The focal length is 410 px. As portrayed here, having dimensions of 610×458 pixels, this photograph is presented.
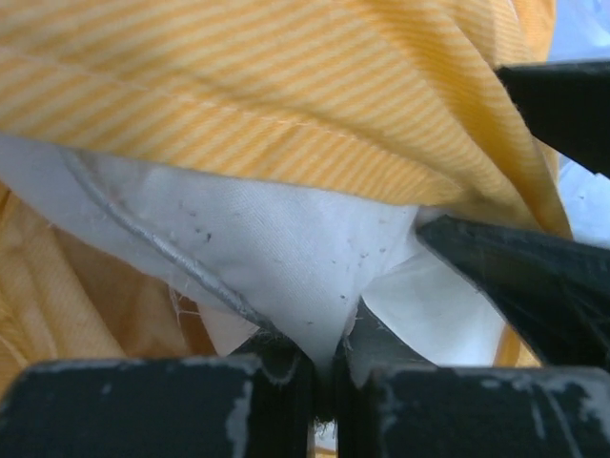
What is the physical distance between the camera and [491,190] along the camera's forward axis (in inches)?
4.81

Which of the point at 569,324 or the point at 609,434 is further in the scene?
the point at 569,324

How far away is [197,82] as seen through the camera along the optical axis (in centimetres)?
8.1

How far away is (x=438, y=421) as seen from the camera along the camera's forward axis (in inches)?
1.17

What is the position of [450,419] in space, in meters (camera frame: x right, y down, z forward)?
(0.011, 0.014, 0.030)

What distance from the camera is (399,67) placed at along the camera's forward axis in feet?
0.32

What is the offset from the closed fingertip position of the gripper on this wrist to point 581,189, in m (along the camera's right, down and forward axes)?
(0.361, -0.072, 0.373)

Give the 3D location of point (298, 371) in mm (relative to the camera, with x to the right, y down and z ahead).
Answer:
(-1, 23, 67)

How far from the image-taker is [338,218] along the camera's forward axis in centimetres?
9.8

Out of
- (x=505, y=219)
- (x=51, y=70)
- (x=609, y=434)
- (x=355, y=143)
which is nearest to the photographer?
(x=609, y=434)

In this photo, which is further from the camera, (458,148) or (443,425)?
(458,148)

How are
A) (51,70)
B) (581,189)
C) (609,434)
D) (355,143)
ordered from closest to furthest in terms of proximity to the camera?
(609,434) < (51,70) < (355,143) < (581,189)

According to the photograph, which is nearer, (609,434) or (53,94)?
(609,434)

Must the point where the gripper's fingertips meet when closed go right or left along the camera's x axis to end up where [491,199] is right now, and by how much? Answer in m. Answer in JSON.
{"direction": "right", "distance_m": 0.051}

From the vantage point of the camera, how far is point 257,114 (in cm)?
8.8

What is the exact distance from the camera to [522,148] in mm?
122

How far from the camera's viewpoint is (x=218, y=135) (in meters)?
0.09

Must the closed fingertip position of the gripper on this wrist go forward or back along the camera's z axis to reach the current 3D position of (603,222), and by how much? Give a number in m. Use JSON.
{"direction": "forward", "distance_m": 0.391}

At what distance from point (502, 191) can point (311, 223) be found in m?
0.07

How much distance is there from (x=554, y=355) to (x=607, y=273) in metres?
0.04

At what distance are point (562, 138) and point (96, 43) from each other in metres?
0.14

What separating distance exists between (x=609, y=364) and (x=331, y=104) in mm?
100

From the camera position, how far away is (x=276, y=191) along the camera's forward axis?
0.09m

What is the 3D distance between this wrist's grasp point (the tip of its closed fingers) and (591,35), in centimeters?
59.4

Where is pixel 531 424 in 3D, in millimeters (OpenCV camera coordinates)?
(17, 14, 29)

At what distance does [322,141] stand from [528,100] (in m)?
0.09

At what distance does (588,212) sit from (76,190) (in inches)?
24.48
